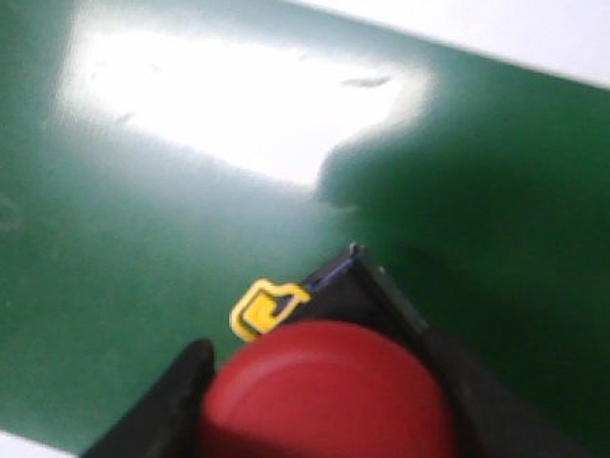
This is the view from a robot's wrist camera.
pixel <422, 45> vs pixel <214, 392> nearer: pixel <214, 392>
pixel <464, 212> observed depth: 19 centimeters
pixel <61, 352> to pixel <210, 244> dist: 6 centimeters
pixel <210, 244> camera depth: 20 centimeters
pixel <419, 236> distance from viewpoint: 20 centimeters
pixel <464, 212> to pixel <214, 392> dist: 12 centimeters
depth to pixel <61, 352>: 21 centimeters
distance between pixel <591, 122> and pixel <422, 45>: 5 centimeters
